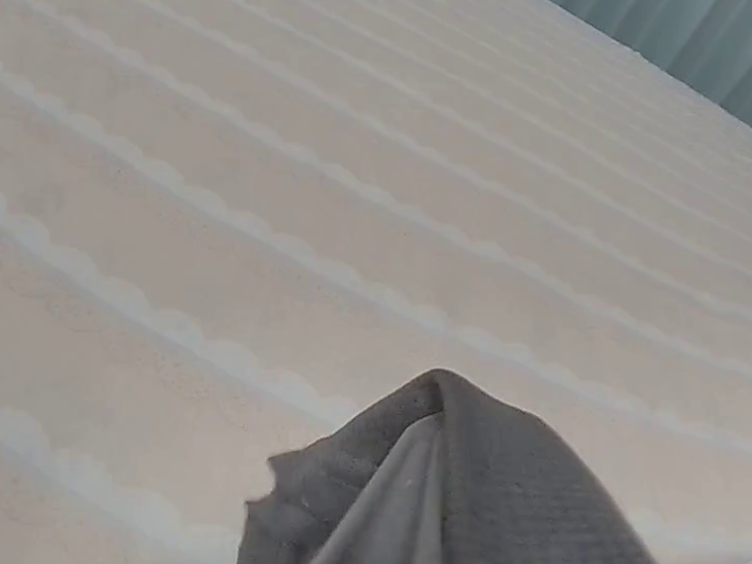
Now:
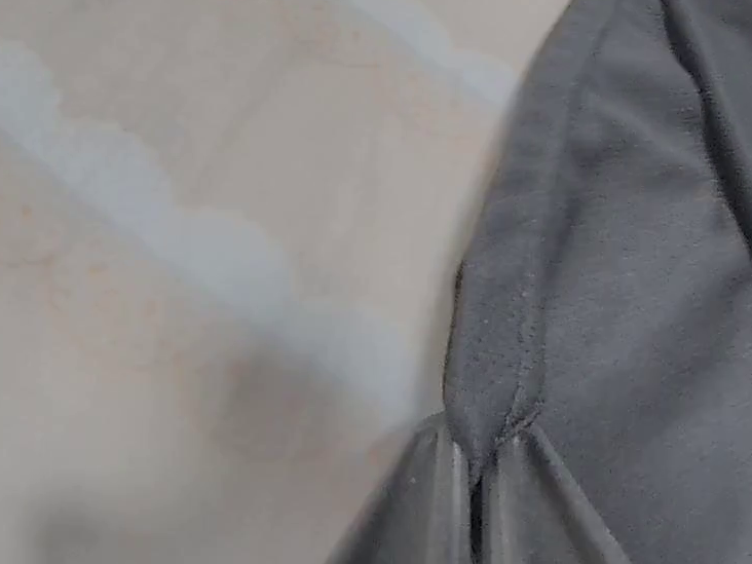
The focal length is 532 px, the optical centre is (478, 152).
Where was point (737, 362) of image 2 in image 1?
out of view
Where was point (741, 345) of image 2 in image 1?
out of view
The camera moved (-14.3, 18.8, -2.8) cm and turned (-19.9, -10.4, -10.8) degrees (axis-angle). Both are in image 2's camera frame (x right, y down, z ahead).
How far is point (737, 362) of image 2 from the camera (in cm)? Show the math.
Same point in image 1: out of view, so can't triangulate
Depth ≈ 12.4 cm
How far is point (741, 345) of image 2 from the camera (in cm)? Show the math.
Same point in image 1: out of view, so can't triangulate
Depth ≈ 12.8 cm
